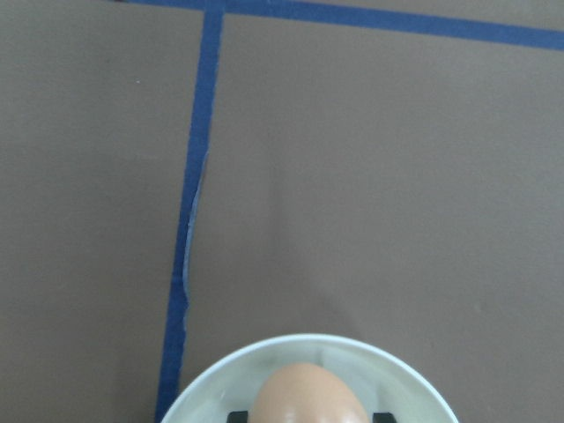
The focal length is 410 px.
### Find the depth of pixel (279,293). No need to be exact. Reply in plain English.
Estimated at 19 cm.

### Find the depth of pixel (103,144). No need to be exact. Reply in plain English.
Estimated at 19 cm.

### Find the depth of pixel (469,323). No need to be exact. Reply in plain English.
Estimated at 19 cm.

